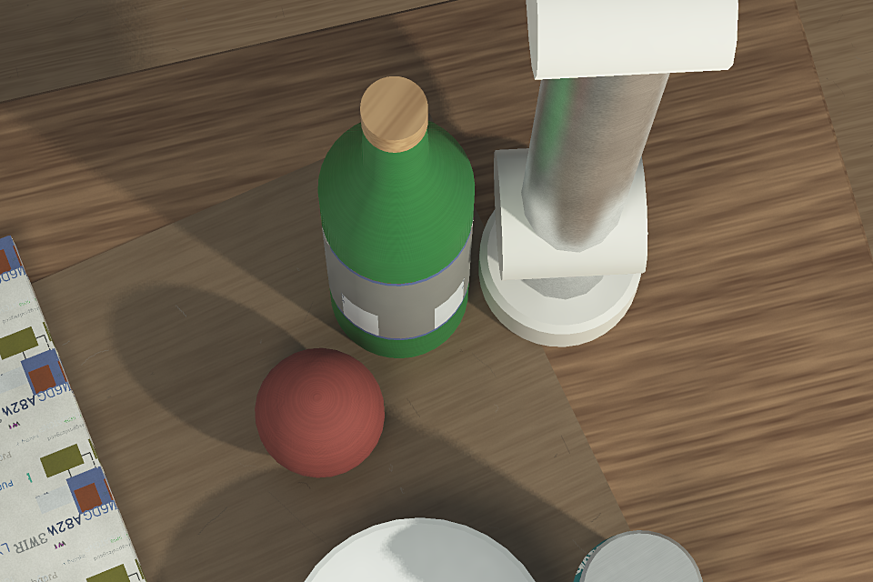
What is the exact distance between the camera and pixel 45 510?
1402mm

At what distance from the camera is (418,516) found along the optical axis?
1427 millimetres

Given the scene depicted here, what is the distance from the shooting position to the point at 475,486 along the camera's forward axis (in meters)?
1.432

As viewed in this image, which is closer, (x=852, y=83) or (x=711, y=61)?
(x=711, y=61)

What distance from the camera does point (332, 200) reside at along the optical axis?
1266 millimetres

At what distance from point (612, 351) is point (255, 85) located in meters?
0.251

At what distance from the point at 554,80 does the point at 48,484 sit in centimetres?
45.4

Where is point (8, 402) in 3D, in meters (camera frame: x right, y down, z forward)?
(-0.229, 0.060, 1.417)

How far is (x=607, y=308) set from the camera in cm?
142.3

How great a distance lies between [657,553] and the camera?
1312 mm

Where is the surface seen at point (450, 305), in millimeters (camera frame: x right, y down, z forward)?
(7, 7, 1389)

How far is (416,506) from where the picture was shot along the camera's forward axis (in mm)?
1429

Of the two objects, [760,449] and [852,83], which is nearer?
[760,449]

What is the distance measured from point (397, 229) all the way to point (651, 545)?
0.683ft

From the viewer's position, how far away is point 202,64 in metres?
1.497

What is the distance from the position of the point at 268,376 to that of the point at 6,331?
14.8 cm

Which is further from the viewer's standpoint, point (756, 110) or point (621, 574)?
point (756, 110)
